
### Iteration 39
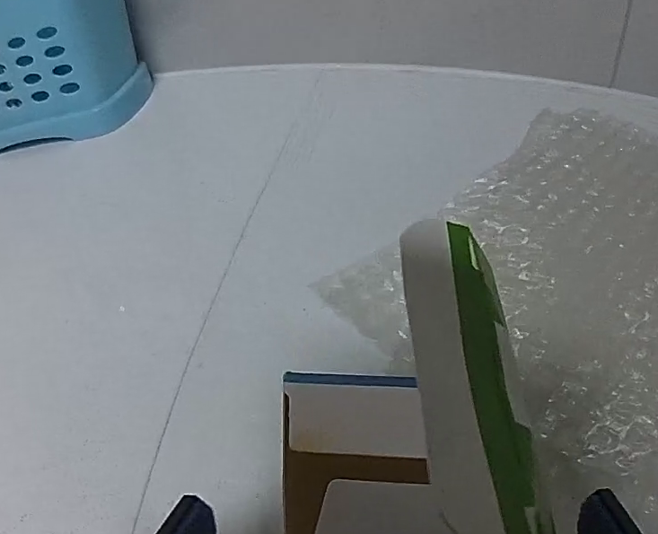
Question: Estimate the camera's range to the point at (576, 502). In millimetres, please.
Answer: 154 mm

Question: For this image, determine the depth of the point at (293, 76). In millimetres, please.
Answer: 363 mm

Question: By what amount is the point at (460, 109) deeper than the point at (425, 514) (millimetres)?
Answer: 233 mm


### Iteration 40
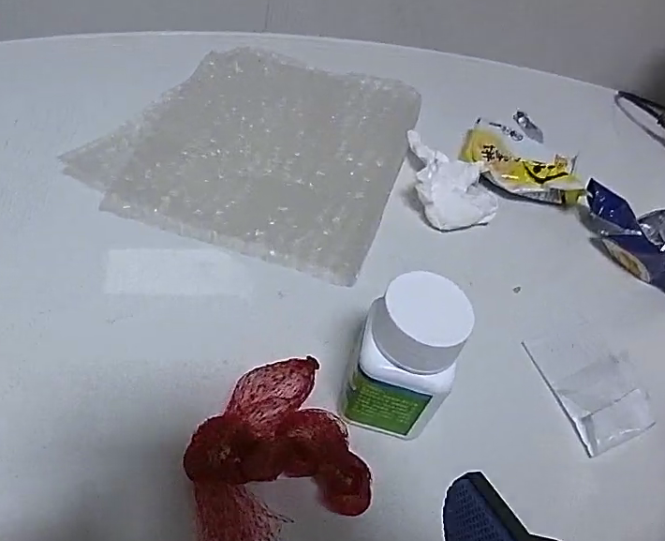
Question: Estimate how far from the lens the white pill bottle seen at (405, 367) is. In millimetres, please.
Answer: 217 mm

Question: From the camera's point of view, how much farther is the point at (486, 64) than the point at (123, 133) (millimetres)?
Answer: 188 mm

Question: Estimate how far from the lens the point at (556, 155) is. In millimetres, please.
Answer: 419 mm

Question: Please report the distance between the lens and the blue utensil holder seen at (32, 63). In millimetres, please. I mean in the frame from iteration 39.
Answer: 307 mm

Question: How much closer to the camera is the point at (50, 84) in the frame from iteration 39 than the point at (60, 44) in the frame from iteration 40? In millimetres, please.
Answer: 126 mm

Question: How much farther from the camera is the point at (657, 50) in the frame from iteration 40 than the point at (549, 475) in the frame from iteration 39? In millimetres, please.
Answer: 404 mm

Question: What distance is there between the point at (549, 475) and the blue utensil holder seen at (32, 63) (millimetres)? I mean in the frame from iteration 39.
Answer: 367 mm

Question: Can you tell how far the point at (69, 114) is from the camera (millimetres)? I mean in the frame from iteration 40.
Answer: 372 mm

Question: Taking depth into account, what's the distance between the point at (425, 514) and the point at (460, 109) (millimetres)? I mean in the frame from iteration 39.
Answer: 277 mm

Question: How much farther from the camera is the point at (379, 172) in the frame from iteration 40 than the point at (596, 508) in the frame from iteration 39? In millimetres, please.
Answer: 294 mm

